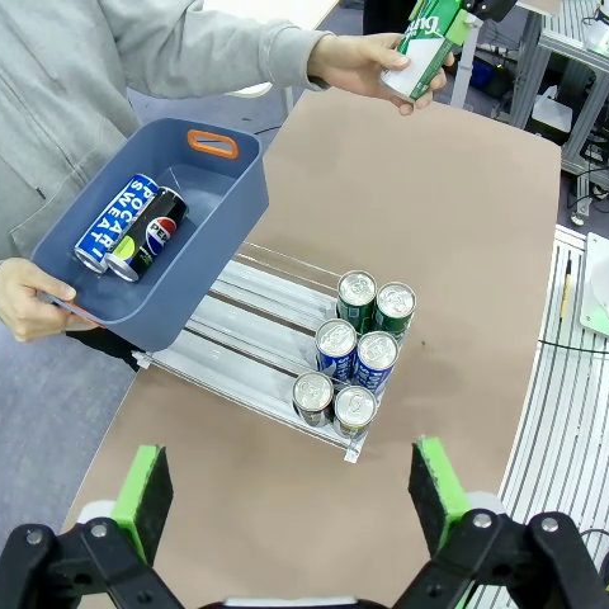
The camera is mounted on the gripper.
Operator: Depth reading at the blue-and-white can at pixel x=132, y=199? Roughly is fine.
Robot: Around 54 cm
Operator: In terms of depth, which comes first from the camera: the black can at pixel x=160, y=218 or the blue bin at pixel x=208, y=164?
Robot: The black can
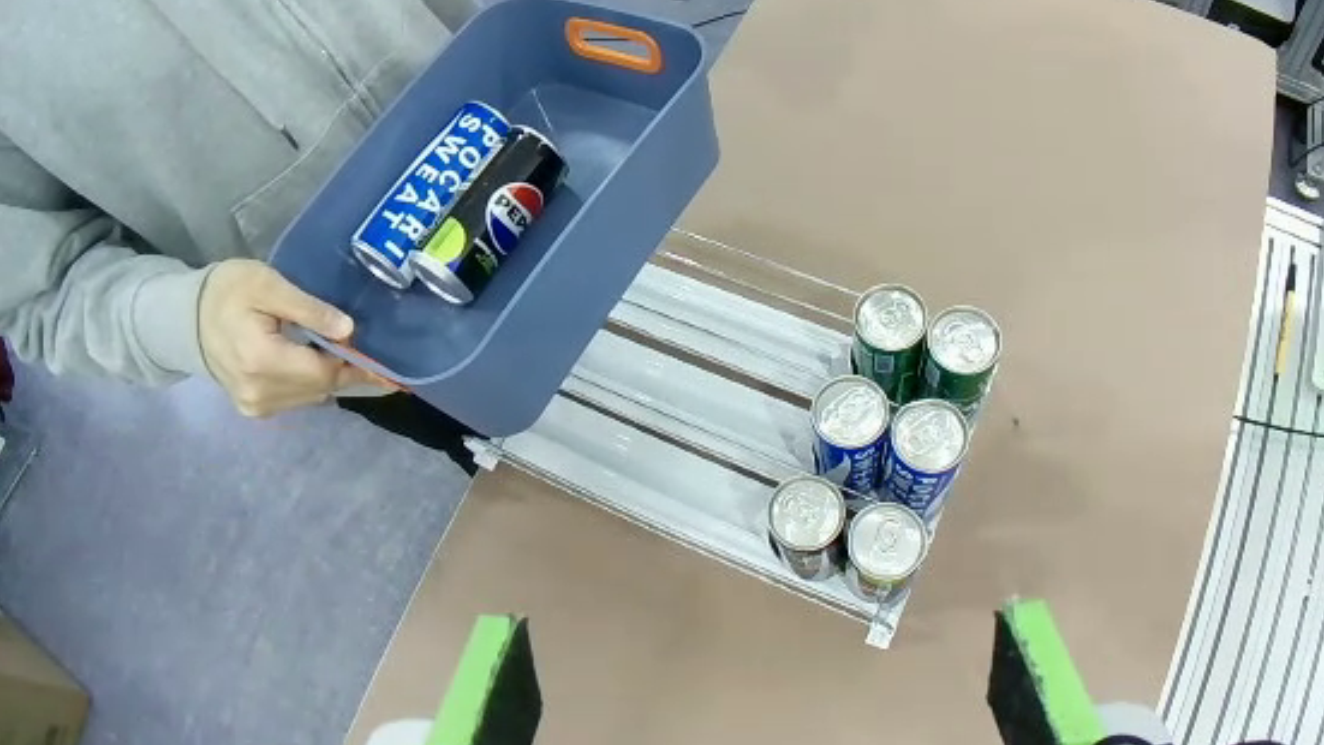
Operator: Depth reading at the black can at pixel x=513, y=191? Roughly is fine.
Robot: Around 53 cm
